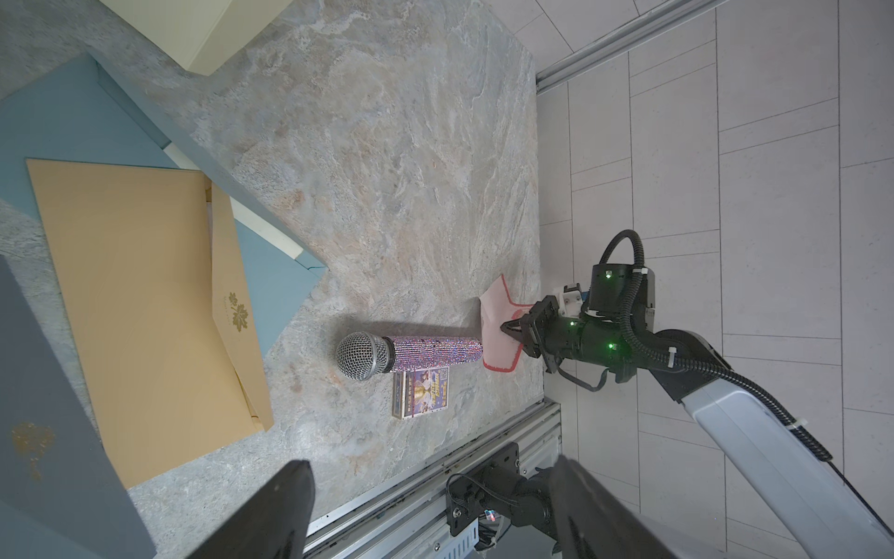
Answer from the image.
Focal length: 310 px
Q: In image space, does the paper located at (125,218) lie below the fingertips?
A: No
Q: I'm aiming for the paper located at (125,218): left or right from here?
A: Left
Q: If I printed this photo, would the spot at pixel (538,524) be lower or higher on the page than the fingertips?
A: Lower
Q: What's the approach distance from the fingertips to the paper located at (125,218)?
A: 16.4 cm
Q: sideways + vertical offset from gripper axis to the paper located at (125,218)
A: 22.4 cm to the left, then 3.2 cm up
